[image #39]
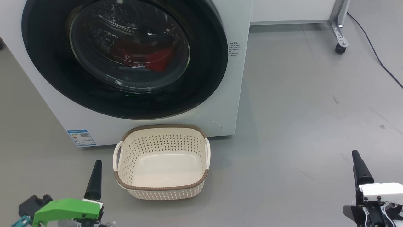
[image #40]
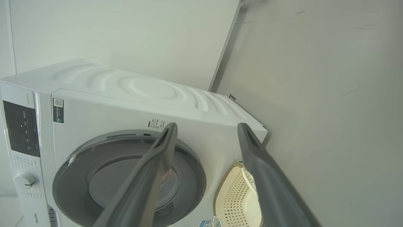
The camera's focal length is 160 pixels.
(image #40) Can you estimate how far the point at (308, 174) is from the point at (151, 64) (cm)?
93.2 cm
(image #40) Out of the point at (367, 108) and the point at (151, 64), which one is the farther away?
The point at (151, 64)
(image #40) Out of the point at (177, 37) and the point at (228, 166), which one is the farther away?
The point at (177, 37)
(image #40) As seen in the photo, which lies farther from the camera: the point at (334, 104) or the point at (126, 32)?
The point at (126, 32)
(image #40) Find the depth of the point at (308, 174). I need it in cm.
44.4 cm
